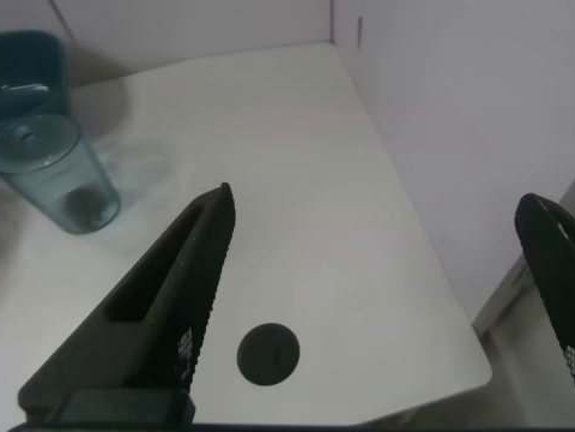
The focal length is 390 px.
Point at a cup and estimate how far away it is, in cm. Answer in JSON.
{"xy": [54, 171], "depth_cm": 36.2}
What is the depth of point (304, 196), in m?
0.483
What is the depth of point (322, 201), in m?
0.479
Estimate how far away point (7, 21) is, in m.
0.508
